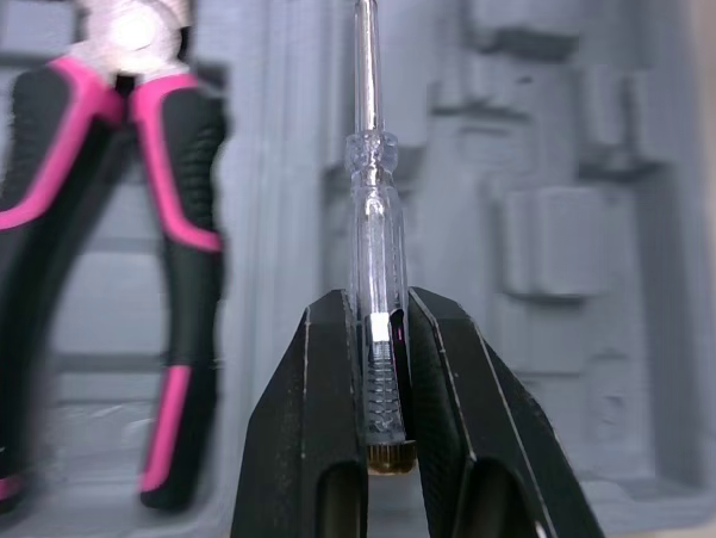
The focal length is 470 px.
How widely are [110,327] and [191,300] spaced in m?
0.024

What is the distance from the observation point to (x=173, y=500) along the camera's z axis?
0.340 ft

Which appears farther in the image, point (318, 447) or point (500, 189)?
point (500, 189)

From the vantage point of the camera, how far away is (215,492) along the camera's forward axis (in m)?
0.109

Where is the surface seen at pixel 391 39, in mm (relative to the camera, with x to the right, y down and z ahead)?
(9, -62, 127)

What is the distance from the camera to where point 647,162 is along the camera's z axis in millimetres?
140

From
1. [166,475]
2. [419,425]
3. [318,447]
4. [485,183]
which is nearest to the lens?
[318,447]

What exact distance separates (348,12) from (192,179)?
6.4cm

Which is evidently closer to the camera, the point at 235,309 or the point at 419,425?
the point at 419,425

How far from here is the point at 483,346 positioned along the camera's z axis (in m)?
0.071

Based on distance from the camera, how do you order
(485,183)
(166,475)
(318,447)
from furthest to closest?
(485,183), (166,475), (318,447)

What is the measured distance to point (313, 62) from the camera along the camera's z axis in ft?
0.410

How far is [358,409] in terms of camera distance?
0.060m

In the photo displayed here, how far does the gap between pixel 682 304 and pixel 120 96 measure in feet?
0.549

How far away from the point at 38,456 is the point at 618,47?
197 millimetres

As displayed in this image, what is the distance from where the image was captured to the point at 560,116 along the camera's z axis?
142mm

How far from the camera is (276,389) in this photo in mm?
66

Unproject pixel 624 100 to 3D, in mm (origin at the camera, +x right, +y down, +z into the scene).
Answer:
(82, -52, 144)

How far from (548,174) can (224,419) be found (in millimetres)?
113

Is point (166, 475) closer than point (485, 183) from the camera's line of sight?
Yes

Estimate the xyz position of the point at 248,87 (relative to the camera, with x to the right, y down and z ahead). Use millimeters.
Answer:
(-29, -47, 121)

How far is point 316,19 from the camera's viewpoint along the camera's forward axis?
0.127 metres

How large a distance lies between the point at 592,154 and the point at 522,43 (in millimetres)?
39
